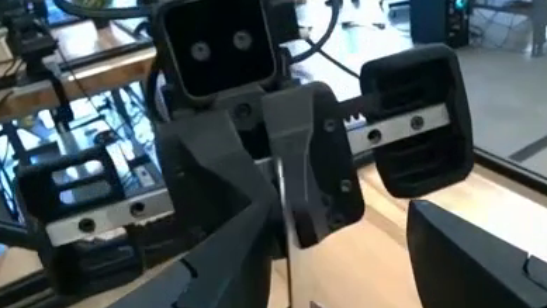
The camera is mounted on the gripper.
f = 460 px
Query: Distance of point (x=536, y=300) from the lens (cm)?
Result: Roughly 6.1 cm.
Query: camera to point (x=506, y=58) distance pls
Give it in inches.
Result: Roughly 126.8 in.
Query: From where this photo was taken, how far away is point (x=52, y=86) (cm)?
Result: Roughly 141.2 cm.
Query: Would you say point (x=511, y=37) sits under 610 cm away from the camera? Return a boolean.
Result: True
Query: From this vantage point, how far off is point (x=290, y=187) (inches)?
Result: Roughly 5.3 in.
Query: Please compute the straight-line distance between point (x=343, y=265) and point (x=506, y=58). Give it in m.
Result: Roughly 3.242 m.
